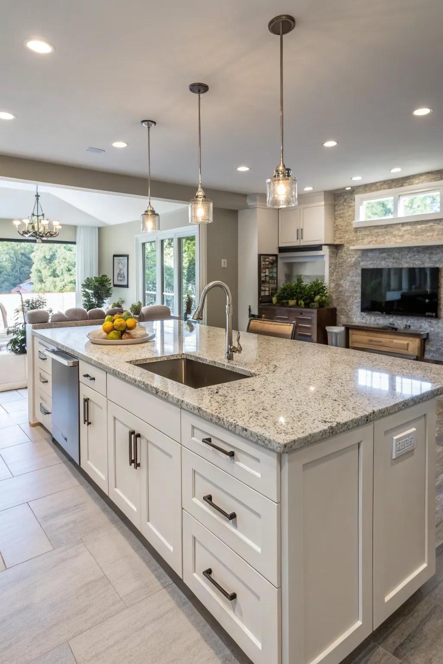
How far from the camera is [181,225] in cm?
707

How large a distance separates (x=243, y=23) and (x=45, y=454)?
3011 mm

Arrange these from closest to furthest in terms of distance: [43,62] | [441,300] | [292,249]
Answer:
[43,62]
[441,300]
[292,249]

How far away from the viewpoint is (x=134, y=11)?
6.27ft

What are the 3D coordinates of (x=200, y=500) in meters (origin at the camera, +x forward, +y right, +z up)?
(1.45, -0.07, -0.60)

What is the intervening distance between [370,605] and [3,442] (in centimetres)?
292

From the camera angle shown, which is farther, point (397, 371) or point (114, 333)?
point (114, 333)

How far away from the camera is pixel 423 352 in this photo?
203 inches

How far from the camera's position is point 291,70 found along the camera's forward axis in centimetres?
249

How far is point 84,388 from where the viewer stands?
2.42 metres

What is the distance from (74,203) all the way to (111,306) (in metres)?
2.30

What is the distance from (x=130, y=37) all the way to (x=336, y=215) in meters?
4.64

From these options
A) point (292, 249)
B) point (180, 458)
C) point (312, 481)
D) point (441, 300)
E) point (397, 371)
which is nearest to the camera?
point (312, 481)

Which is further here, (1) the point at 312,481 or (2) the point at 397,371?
(2) the point at 397,371

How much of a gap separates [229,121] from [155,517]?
2924mm

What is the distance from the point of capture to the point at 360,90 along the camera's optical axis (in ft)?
9.02

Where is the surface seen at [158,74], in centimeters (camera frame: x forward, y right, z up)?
(251, -38, 158)

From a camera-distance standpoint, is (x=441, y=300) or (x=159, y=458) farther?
(x=441, y=300)

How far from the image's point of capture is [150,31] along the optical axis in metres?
2.07

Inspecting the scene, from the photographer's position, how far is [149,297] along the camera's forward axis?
27.7 ft

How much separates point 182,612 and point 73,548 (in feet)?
2.27

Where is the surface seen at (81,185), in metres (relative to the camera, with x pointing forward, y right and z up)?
(4.77, -1.63, 1.71)

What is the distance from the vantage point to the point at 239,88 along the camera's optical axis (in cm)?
270
